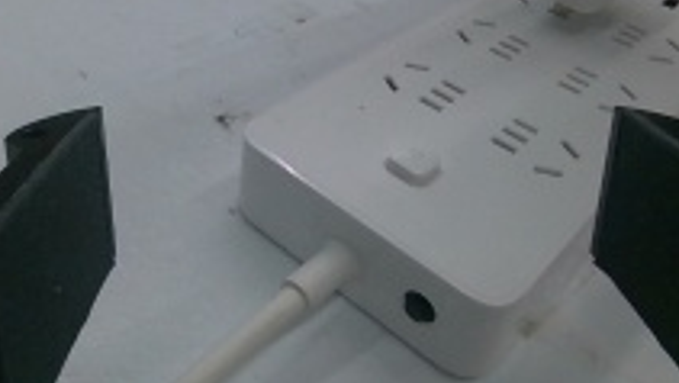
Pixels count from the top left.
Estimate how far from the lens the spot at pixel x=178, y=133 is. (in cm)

23.3 cm.

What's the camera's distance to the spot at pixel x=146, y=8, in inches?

About 11.3 in.

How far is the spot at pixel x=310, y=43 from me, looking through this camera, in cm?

Approximately 28.2 cm.

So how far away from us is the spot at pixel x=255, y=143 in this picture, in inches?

I'd estimate 7.4 in.

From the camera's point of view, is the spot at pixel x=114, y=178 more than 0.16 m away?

Yes.

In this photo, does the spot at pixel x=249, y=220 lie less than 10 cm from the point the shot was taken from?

No.

